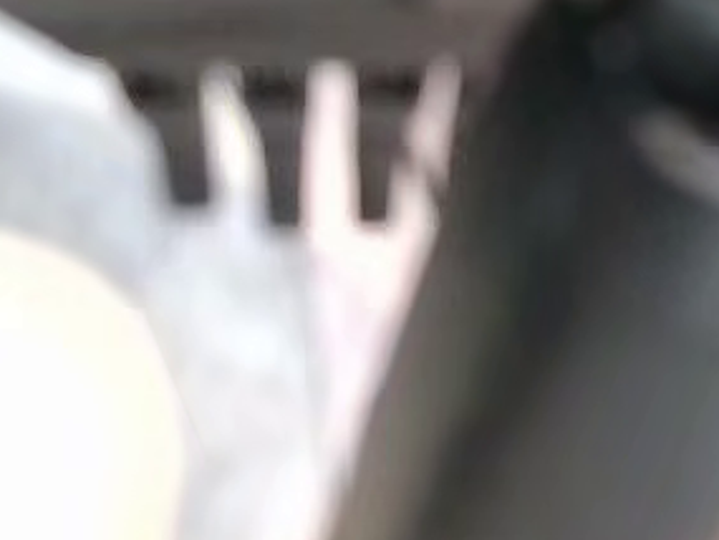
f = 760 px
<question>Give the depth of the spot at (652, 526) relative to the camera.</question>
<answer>About 6.1 cm from the camera.</answer>
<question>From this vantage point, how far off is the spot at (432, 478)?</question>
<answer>6.4 cm, roughly.</answer>
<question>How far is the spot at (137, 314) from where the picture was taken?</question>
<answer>30.0 cm or so.</answer>
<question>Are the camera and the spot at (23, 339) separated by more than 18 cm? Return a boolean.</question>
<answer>true</answer>
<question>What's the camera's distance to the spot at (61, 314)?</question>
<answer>Its depth is about 24.9 cm.</answer>
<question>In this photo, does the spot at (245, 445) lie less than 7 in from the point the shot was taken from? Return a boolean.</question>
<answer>false</answer>
